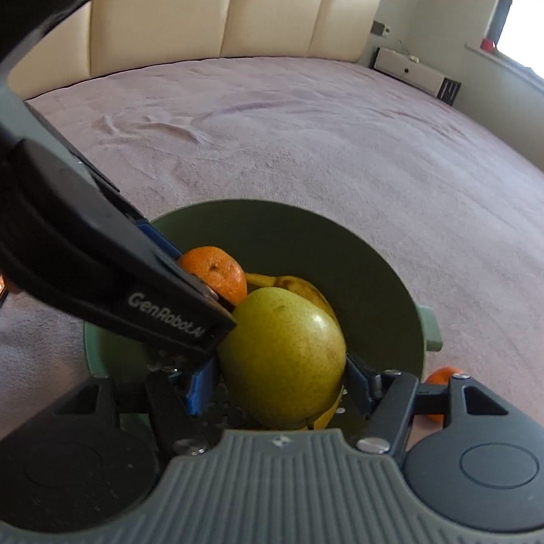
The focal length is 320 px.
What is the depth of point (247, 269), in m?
0.25
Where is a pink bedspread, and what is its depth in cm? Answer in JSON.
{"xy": [517, 273], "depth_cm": 38.6}
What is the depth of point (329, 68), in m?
1.06
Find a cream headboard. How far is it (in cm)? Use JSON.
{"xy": [294, 21], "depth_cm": 94.0}
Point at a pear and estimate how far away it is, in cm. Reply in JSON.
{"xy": [283, 355], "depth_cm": 11.5}
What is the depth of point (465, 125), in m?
0.99
